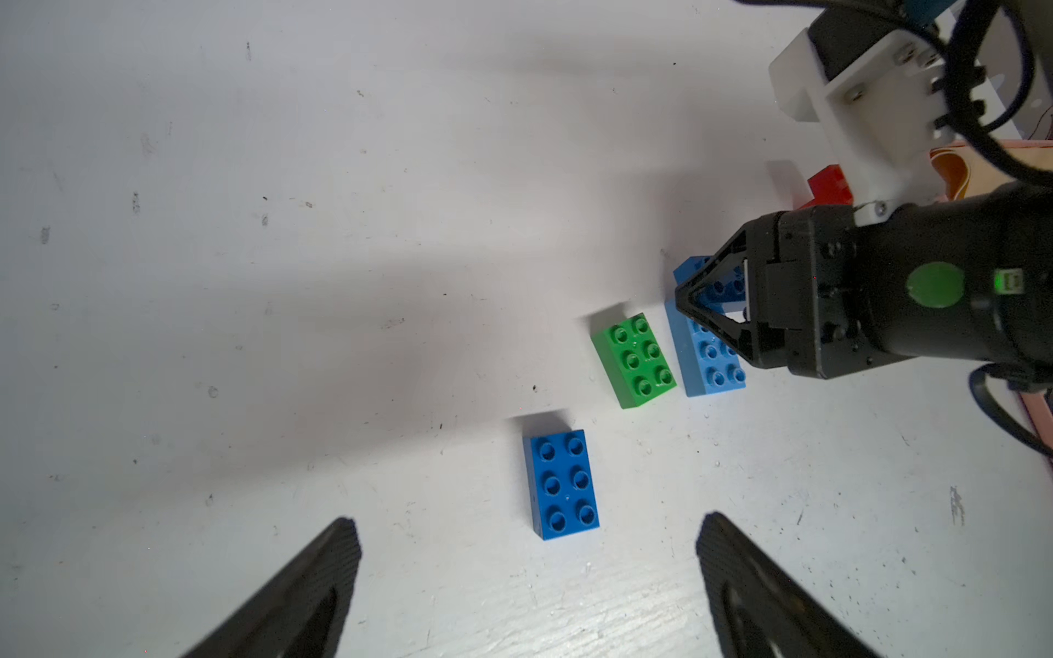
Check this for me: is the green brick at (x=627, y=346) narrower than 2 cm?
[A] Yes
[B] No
B
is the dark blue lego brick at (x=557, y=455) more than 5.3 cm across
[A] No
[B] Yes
A
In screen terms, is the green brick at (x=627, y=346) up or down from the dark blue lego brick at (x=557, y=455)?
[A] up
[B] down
A
